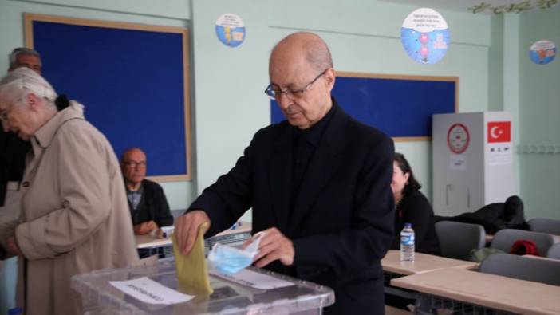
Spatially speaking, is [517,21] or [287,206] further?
[517,21]

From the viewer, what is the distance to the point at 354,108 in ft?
23.0

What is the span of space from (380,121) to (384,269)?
4.14 m

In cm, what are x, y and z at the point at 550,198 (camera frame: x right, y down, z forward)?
(366, 55, 794)

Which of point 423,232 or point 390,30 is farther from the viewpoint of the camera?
point 390,30

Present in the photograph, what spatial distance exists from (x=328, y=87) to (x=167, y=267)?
58 cm

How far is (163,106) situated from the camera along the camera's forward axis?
5.58 meters

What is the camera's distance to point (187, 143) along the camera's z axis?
5711mm

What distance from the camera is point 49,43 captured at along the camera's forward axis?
4.92 metres

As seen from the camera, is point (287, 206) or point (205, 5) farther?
point (205, 5)

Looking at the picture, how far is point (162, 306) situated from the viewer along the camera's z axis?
1060 mm

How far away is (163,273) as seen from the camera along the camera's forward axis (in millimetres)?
1326

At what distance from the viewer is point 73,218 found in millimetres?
1878

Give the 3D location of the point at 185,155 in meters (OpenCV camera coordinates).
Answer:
(-0.92, -0.02, 5.70)

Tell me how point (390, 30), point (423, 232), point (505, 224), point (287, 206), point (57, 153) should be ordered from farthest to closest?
1. point (390, 30)
2. point (505, 224)
3. point (423, 232)
4. point (57, 153)
5. point (287, 206)

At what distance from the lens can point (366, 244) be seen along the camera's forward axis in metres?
1.32

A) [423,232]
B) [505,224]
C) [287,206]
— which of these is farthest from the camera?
[505,224]

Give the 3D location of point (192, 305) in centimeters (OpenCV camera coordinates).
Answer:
(-16, 27, 107)

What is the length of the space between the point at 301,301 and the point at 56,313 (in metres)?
1.26

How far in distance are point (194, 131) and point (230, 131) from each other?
38cm

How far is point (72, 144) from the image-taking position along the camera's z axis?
1945mm

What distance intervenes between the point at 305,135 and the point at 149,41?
4.28 metres

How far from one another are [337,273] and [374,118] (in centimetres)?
601
